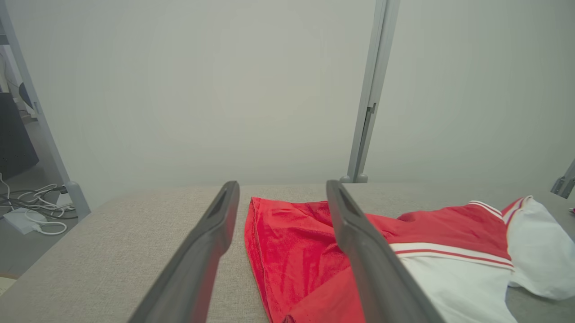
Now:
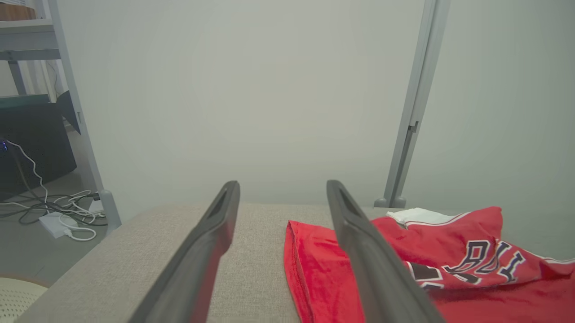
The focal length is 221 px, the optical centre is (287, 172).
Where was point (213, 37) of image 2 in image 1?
[171, 21]
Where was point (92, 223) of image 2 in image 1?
[62, 217]
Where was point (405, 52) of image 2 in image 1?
[362, 36]
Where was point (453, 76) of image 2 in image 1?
[406, 60]
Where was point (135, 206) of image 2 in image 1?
[105, 196]
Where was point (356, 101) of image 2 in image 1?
[318, 84]
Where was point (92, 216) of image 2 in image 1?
[61, 210]
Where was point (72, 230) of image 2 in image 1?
[41, 225]
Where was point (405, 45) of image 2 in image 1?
[361, 30]
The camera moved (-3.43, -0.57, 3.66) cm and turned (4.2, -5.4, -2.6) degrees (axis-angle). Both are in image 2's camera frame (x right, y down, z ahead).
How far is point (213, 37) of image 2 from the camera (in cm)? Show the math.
Same point in image 1: (171, 21)
Lens distortion: small
Without the rotation = (171, 21) rotated by (-4.2, 5.4, 2.6) degrees = (207, 45)
Shift in y = 45 - 37 = 8 px, too small to triangulate
Depth ≈ 58.2 cm
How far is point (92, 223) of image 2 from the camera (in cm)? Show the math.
Same point in image 1: (62, 217)
Lens distortion: too large to triangulate
Depth ≈ 99.5 cm
